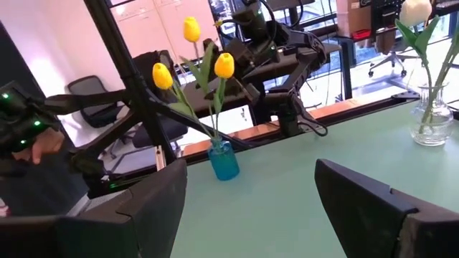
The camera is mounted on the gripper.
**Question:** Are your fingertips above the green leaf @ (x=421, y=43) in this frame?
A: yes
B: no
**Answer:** B

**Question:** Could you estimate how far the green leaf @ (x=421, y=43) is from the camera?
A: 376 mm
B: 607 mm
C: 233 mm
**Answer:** A

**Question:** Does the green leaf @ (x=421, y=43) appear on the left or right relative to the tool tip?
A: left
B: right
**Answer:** B

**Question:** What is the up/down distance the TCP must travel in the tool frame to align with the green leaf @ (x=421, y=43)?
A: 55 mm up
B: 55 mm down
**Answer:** A

